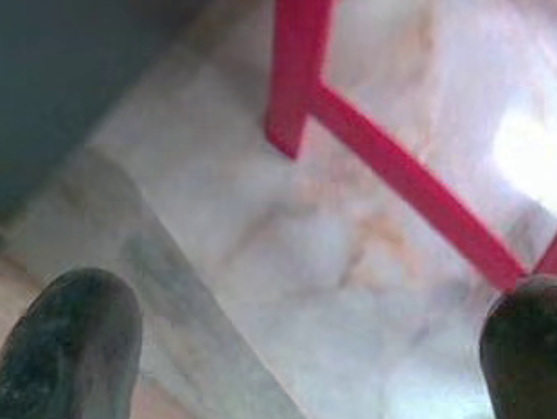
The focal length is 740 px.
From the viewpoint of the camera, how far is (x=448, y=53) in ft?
2.46

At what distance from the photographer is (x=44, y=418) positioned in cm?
6.3

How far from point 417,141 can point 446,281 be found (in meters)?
0.17

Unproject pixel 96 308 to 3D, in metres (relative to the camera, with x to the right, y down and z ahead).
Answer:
(-0.022, 0.012, 0.087)

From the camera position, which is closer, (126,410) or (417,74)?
(126,410)

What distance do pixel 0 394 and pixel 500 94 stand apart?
2.333ft

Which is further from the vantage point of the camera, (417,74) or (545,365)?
(417,74)

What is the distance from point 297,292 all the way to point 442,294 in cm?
12.0

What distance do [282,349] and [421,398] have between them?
0.12 m

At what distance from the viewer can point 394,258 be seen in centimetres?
61.3

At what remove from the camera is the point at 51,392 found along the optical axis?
2.62 inches

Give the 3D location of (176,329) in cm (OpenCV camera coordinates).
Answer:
(-8.5, 10.1, 60.2)

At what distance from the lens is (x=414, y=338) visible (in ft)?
1.92

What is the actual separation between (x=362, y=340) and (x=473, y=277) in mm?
106

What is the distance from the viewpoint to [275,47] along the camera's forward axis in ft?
1.97

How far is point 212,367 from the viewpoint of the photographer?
0.59 meters

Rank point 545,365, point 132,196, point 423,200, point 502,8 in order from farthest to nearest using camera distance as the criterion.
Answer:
1. point 502,8
2. point 132,196
3. point 423,200
4. point 545,365

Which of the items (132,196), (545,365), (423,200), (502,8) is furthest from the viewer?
(502,8)

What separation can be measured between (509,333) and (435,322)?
51.0 cm

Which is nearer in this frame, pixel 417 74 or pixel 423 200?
pixel 423 200

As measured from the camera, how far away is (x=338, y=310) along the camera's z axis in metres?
0.60

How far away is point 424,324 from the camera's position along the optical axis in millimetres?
590

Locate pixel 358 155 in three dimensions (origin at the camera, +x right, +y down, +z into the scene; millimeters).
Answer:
(65, -43, 606)
